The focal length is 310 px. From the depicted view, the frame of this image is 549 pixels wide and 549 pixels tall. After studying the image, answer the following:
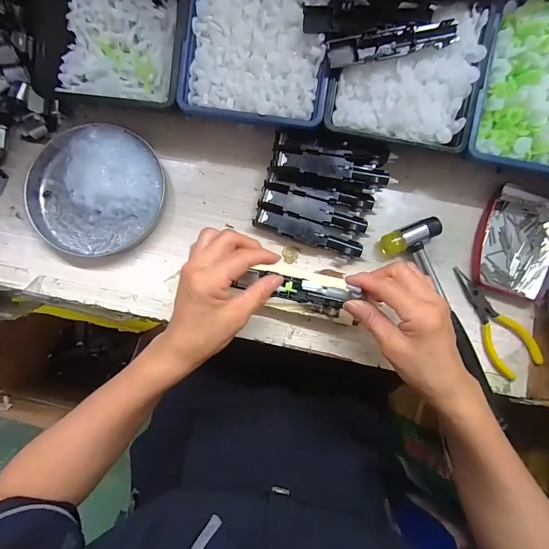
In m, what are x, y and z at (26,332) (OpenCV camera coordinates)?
(-0.569, 0.133, 0.703)

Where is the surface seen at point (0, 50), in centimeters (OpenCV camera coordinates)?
(-29.1, -23.7, 32.5)

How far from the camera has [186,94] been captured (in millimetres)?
305

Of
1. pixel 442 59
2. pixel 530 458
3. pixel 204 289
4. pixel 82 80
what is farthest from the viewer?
pixel 530 458

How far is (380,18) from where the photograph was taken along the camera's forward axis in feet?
0.932

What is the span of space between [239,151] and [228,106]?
0.196 feet

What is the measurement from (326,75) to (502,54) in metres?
0.172

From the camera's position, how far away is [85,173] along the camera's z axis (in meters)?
0.327

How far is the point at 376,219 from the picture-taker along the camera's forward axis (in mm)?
350

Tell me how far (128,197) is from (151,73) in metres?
0.135

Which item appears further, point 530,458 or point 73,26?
point 530,458

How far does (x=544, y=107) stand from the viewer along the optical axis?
296mm

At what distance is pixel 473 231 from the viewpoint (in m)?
0.346

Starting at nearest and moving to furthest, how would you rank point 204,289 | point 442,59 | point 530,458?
1. point 204,289
2. point 442,59
3. point 530,458

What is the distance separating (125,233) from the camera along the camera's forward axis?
0.343 meters

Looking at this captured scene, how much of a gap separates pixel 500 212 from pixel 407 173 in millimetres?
115

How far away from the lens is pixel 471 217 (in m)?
0.348

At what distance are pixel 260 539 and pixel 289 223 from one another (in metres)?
0.264

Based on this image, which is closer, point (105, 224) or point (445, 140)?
point (445, 140)

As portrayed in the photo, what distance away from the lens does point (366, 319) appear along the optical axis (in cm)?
26.1

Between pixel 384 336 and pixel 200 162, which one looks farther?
pixel 200 162

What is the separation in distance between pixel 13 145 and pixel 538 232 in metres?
0.604

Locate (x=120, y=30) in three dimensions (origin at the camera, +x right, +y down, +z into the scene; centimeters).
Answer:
(-16.8, -26.6, 33.5)
